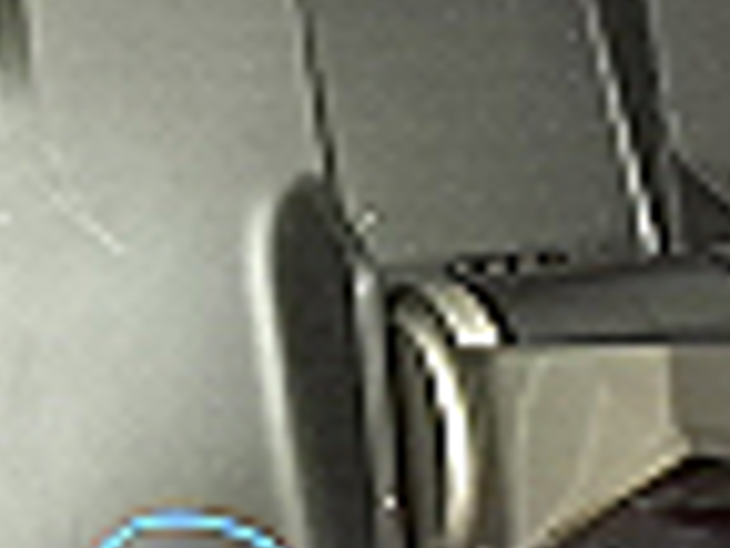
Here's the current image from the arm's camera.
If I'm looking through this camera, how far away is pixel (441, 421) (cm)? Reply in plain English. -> The depth of pixel (441, 421) is 33.9 cm.
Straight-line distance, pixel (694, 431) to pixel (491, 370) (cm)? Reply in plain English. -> The Euclidean distance from pixel (694, 431) to pixel (491, 370) measures 7.6 cm.
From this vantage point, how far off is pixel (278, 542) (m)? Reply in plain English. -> The depth of pixel (278, 542) is 0.380 m.
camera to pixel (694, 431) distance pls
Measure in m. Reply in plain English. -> Relative to the camera, pixel (694, 431) sits at a depth of 0.253 m.
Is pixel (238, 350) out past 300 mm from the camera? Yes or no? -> yes
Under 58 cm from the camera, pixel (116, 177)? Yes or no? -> yes
